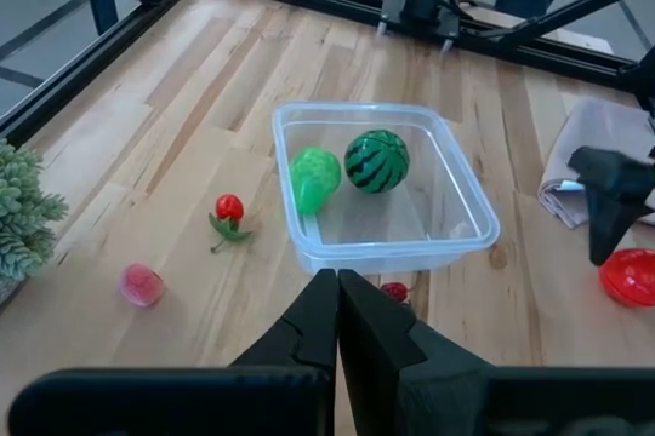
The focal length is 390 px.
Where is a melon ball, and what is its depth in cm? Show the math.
Position in the image: (377, 160)
Opposite edges: (345, 161), (409, 161)
Span in the image = 409 − 345 = 64 px
Real span ≈ 6.0 cm
Depth = focal length × real span / span in the image = 390 × 6.0 / 64 = 36.6 cm
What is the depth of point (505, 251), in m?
0.382
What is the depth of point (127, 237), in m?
0.331
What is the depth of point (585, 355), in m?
0.325
